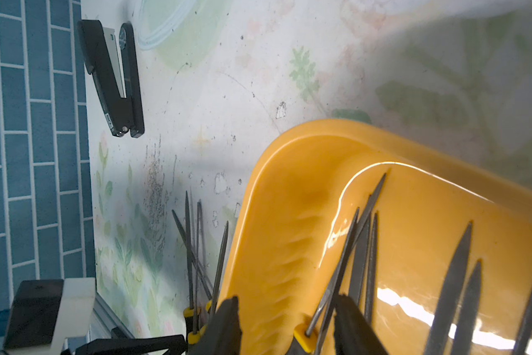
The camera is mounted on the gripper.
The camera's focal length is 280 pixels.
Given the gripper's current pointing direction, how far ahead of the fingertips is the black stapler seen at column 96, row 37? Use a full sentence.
The forward distance from the fingertips along the gripper's axis to the black stapler seen at column 96, row 37 is 327 mm.
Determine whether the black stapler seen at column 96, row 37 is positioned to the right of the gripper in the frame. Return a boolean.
false
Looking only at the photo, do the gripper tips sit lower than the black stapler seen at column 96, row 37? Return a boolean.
True.
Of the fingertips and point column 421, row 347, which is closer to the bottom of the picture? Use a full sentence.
Point column 421, row 347 is closer to the bottom edge than the fingertips.
